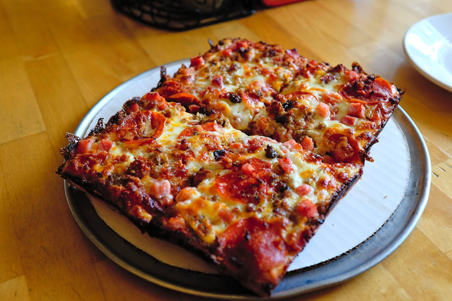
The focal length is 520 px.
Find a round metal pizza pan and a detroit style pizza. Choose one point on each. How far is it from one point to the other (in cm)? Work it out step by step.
Round metal pizza pan: pixel (294, 276), depth ≈ 43.4 cm
Detroit style pizza: pixel (236, 155), depth ≈ 47.0 cm
Offset in the image plane ≈ 11.2 cm
Depth offset = 47.0 − 43.4 = 3.6 cm
Straight-line distance = √(offset in the image plane² + depth offset²) = √(11.2² + 3.6²) = 11.8 cm
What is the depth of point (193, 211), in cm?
42.2
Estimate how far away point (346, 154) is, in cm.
48.7
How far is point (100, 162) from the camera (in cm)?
46.2
